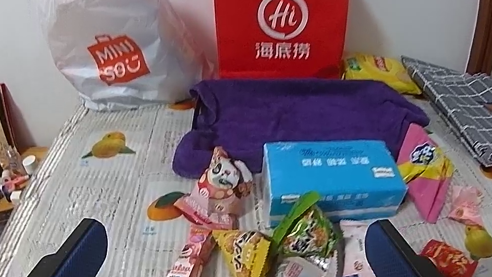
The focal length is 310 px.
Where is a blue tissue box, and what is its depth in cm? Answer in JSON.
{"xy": [330, 181], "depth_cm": 30.9}
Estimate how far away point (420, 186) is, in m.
0.325
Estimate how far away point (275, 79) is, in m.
0.547
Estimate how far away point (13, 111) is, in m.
0.701
